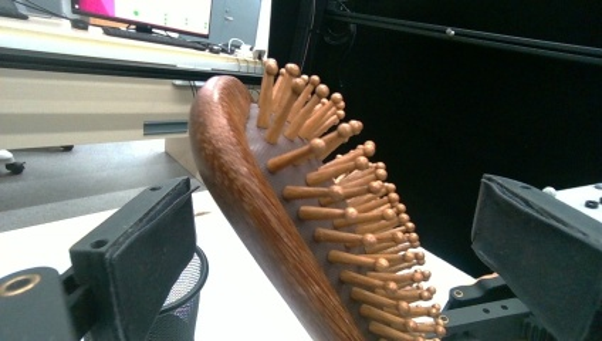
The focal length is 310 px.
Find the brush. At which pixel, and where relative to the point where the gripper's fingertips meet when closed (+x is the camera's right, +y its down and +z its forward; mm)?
[242,185], offset (-21, -5, -56)

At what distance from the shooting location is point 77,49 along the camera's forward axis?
3.490ft

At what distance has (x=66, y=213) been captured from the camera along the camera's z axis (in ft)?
4.304

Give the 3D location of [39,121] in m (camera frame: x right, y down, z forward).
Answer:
(-0.967, -0.181, 1.125)

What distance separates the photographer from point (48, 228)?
39.8 cm

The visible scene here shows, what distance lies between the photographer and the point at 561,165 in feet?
3.122

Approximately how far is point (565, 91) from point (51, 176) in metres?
2.151

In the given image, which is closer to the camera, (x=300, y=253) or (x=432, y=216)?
(x=300, y=253)

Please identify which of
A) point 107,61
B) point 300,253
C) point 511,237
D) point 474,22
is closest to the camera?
point 300,253

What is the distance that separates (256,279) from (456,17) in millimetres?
1133

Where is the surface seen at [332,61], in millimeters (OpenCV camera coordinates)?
(150, -524, 1481)

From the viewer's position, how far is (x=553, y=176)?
0.972 metres

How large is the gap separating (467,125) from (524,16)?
1.207 ft

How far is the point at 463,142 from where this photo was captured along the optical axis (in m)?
1.143

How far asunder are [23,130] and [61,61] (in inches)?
18.33

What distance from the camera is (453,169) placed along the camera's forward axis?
118.2cm

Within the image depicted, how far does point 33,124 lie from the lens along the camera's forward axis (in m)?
1.118

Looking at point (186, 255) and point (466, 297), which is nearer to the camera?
point (186, 255)
